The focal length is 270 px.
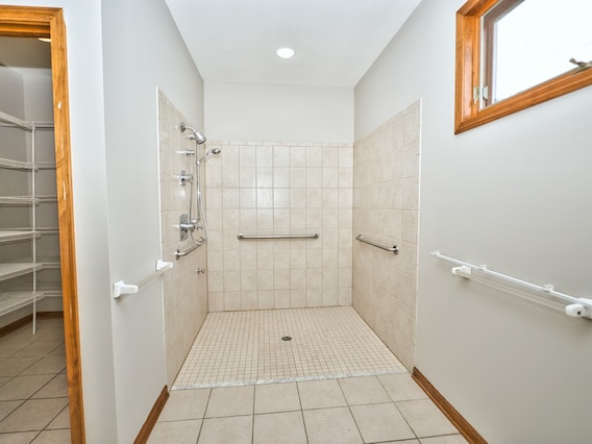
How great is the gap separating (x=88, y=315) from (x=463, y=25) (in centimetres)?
226

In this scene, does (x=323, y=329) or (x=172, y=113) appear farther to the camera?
(x=323, y=329)

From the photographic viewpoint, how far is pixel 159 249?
1619 millimetres

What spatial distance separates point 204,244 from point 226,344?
1.06 meters

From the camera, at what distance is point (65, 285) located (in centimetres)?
104

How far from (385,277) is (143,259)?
1875 millimetres

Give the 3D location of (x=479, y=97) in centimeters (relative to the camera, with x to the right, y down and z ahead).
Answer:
(97, -65, 140)

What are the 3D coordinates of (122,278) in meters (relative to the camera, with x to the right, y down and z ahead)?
(-0.78, 0.26, 1.19)

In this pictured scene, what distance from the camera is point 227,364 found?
2068mm

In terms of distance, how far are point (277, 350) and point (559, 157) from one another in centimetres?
215

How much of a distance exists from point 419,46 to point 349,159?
142 cm

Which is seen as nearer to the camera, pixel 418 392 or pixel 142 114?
pixel 142 114

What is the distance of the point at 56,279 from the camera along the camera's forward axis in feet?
8.98

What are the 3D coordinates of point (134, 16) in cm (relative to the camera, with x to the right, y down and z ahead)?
(-81, -103, 133)

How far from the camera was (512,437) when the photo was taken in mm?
1152

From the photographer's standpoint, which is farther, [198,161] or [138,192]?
[198,161]

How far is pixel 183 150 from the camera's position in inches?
84.0

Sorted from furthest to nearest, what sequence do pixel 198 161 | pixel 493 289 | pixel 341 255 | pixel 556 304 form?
pixel 341 255 → pixel 198 161 → pixel 493 289 → pixel 556 304

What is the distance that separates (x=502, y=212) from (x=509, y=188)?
109mm

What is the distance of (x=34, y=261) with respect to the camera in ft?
8.08

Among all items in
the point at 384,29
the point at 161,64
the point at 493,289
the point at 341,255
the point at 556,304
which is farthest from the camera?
the point at 341,255

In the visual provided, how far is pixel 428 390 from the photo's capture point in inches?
67.9

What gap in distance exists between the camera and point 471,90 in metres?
1.42
